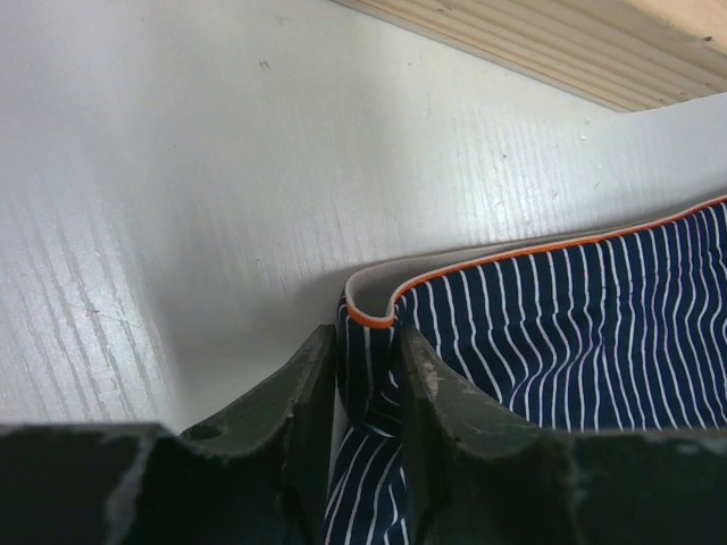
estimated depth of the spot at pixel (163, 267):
136 millimeters
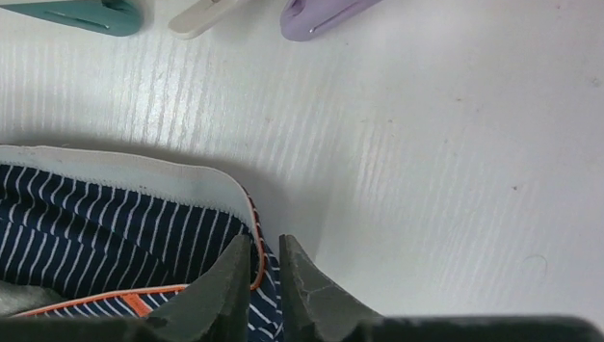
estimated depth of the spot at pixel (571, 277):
195 millimeters
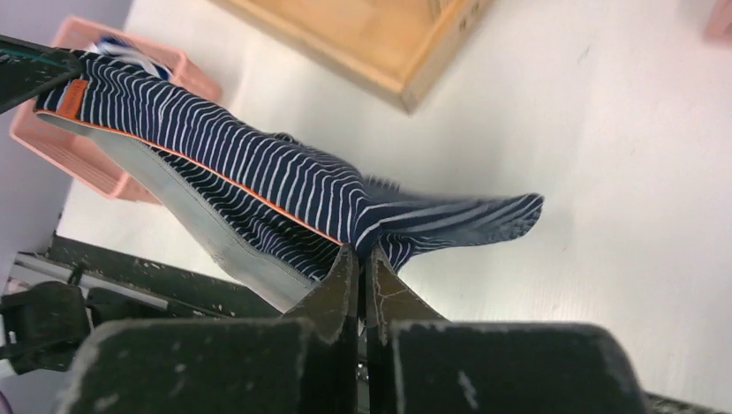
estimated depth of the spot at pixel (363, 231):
141 millimeters
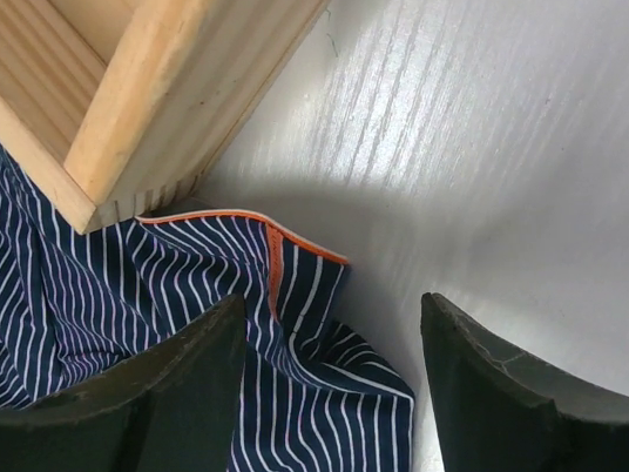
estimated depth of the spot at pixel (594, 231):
134 millimeters
